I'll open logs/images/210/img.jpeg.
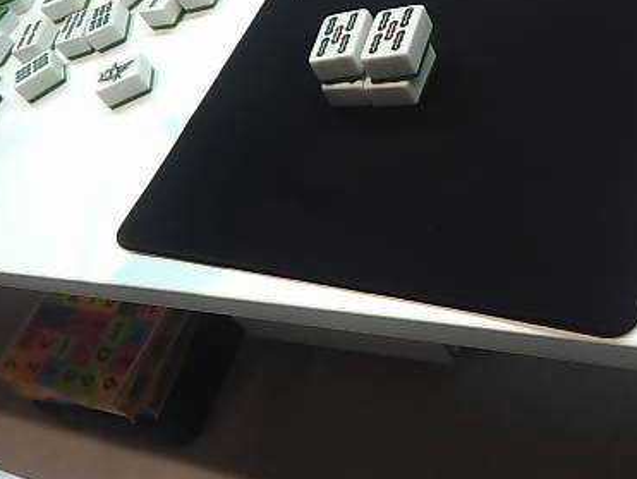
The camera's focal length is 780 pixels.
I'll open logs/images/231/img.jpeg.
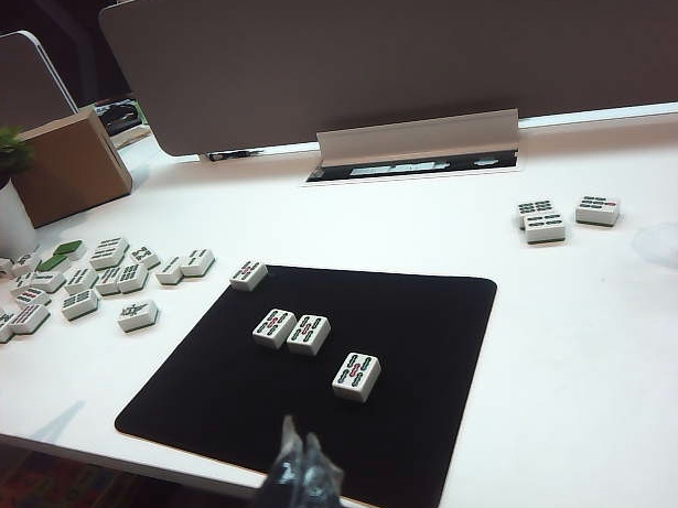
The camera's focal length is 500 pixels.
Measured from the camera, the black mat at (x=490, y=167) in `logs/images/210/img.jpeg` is 17.4 in away.
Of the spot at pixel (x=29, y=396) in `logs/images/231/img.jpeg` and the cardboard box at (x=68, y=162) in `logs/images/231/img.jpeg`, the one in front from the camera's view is the spot at pixel (x=29, y=396) in `logs/images/231/img.jpeg`.
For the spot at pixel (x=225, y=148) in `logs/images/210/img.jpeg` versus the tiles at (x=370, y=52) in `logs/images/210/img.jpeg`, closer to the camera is the tiles at (x=370, y=52) in `logs/images/210/img.jpeg`.
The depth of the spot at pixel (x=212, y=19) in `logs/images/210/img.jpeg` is 27.3 in.
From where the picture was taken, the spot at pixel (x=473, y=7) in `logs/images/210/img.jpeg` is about 21.0 in away.
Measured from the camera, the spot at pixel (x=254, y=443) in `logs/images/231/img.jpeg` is 19.0 in away.
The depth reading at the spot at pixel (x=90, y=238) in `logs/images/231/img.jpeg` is 38.5 in.
